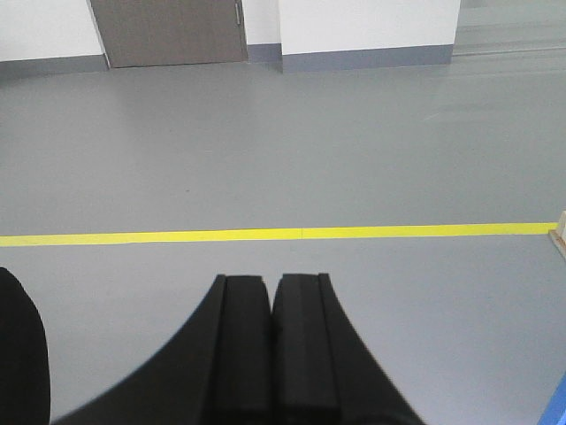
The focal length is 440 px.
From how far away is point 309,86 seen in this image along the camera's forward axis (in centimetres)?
242.2

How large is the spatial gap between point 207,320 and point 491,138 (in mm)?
1955

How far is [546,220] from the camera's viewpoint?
54.77 inches

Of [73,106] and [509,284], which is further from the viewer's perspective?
[73,106]

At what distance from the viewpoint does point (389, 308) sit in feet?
3.847

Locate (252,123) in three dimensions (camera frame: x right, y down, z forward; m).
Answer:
(-0.099, -0.341, 2.133)

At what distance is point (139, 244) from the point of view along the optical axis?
58.25 inches

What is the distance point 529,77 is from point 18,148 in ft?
8.432

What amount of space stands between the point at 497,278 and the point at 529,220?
0.982ft

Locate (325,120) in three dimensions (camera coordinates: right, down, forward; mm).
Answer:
(252, -344, 2077)

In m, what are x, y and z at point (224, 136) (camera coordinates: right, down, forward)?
(-0.227, -0.265, 2.049)

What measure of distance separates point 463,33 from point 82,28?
2341 millimetres

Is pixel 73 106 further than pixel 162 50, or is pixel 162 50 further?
pixel 162 50

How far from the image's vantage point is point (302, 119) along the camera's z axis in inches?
83.00

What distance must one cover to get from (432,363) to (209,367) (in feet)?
3.570

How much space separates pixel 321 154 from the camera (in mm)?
1839

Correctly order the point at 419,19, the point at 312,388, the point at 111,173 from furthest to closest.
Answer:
the point at 419,19 → the point at 111,173 → the point at 312,388

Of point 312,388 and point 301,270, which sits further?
point 301,270

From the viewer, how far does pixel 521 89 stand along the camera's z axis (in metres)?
2.141

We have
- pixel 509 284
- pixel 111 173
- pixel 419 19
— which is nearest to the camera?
pixel 509 284

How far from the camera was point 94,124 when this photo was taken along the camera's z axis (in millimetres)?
2290

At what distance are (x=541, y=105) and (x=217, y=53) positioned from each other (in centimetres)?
184.9

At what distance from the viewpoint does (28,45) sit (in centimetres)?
292.0
